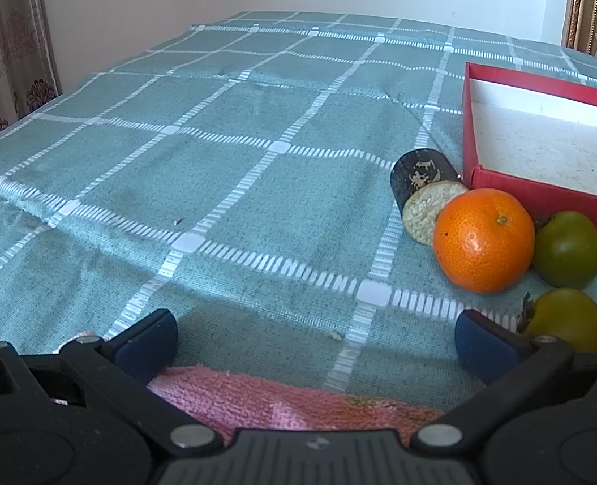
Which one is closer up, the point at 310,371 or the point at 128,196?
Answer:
the point at 310,371
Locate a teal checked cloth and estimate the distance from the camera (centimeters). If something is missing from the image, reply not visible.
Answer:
158,170, 24.3 centimetres
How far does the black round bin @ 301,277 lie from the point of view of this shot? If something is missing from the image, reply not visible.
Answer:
not visible
